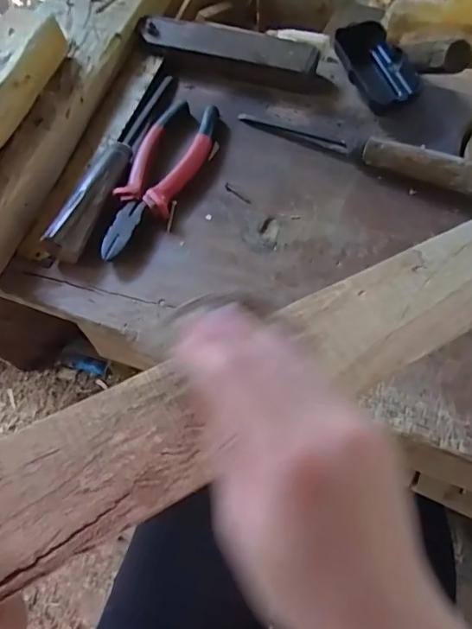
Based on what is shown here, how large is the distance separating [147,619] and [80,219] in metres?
0.408

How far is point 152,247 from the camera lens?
427 mm

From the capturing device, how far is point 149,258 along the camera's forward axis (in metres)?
0.425

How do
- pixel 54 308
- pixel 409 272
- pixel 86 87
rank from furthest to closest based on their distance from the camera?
pixel 86 87, pixel 54 308, pixel 409 272

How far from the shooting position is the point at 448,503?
1.401ft

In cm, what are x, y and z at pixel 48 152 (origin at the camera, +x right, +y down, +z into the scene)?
(-17.0, -14.8, 44.4)

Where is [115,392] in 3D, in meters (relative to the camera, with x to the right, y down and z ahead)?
(-0.059, 0.038, 0.240)

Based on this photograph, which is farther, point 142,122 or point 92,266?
point 142,122

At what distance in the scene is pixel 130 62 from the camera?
1.678 feet

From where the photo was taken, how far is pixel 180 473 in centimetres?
22.5

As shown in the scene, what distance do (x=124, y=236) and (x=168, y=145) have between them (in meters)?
0.108

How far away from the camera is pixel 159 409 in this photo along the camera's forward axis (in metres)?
0.239

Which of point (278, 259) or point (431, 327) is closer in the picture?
point (431, 327)

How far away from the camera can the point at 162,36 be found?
0.510 meters

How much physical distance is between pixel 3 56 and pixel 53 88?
4.9cm

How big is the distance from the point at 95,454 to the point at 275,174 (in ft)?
1.047

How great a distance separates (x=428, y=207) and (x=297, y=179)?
0.388 feet

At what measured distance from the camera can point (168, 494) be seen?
0.219m

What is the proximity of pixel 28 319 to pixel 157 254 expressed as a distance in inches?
28.93

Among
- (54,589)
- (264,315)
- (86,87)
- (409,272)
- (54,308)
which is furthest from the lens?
(54,589)

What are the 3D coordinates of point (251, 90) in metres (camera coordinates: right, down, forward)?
(0.016, -0.231, 0.502)

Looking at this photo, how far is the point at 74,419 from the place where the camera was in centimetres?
23.1

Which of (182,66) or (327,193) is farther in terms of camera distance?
(182,66)
